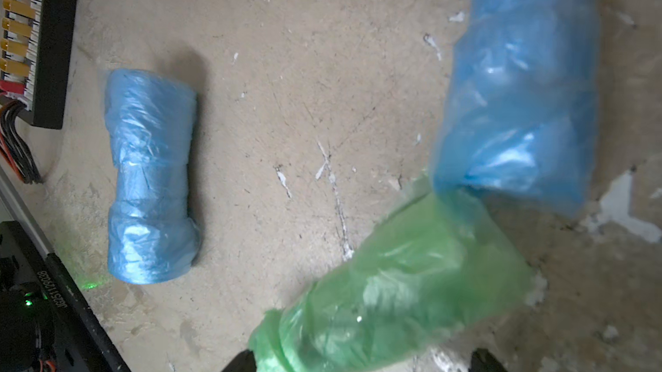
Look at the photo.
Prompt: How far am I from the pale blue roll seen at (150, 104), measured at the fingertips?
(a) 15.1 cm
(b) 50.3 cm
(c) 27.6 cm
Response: (a)

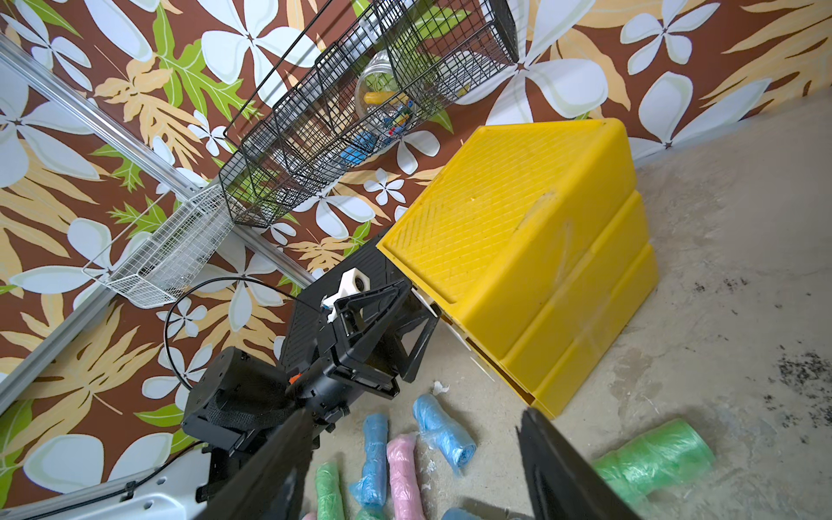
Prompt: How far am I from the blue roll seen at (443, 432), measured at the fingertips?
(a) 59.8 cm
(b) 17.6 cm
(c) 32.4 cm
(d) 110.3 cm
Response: (c)

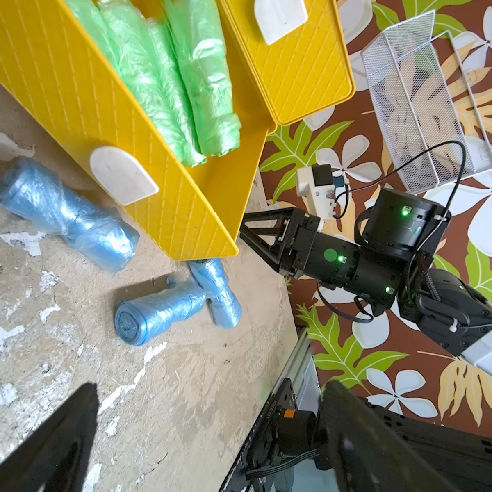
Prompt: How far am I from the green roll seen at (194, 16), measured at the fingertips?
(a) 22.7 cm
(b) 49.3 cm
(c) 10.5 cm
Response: (a)

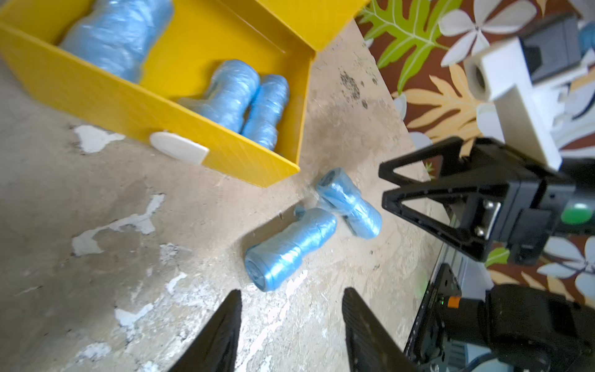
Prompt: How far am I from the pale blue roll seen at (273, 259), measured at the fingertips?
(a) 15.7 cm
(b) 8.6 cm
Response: (b)

